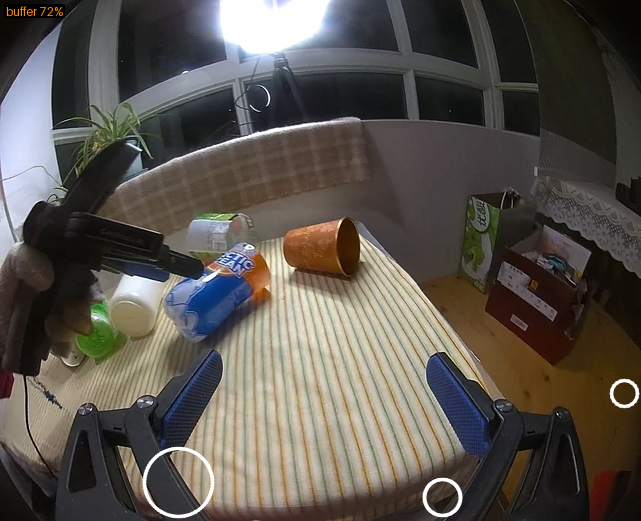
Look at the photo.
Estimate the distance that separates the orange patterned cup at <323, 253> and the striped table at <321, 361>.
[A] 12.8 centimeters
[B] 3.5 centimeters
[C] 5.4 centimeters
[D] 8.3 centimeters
A
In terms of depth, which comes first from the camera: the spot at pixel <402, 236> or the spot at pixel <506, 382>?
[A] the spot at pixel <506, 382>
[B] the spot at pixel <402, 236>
A
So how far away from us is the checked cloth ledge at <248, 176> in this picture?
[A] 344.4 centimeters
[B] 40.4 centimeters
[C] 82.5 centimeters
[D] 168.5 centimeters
B
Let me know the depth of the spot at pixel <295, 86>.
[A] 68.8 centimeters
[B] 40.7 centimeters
B
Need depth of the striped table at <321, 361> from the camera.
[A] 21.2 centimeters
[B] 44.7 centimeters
A
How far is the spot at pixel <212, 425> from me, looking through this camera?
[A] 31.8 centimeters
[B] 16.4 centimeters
B
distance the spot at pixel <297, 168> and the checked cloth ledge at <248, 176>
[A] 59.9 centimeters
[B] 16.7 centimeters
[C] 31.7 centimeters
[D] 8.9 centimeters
D
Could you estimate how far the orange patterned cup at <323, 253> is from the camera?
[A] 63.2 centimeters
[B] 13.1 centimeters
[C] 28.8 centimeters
C
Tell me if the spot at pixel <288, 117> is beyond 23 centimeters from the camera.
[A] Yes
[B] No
A
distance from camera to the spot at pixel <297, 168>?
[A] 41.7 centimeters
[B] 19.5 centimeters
A
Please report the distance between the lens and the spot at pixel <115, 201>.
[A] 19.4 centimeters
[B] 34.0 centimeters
B
